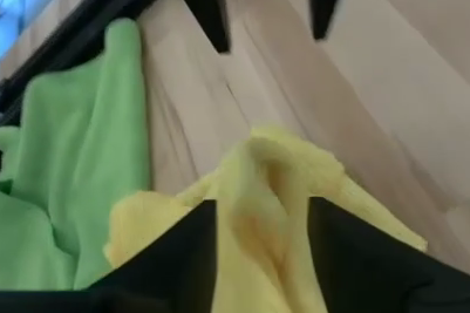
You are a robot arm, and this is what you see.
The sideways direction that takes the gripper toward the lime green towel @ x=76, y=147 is left.
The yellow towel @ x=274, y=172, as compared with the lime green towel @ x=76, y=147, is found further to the right in the image.
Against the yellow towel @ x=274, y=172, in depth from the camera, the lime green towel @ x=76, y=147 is farther.
